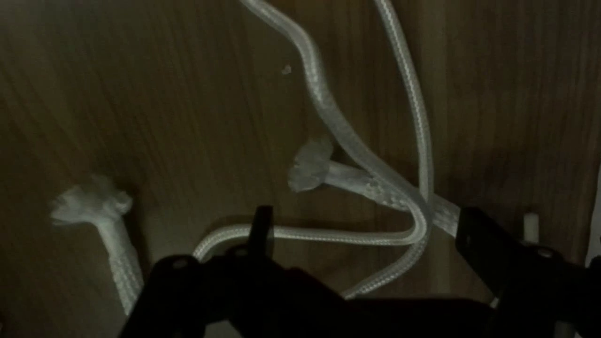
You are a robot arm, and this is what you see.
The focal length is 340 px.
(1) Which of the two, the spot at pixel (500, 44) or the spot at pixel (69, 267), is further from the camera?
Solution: The spot at pixel (69, 267)
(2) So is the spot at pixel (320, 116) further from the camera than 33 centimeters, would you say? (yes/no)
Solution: No
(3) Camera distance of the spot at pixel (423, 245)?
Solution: 18.2 centimeters
